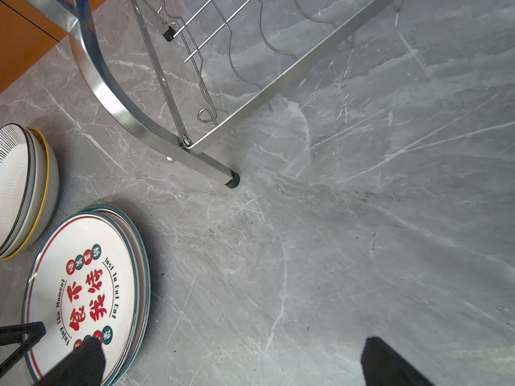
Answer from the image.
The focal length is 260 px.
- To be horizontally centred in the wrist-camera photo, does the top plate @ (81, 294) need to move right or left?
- right
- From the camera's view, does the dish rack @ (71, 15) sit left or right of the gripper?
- left
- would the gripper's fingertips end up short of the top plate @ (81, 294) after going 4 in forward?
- yes
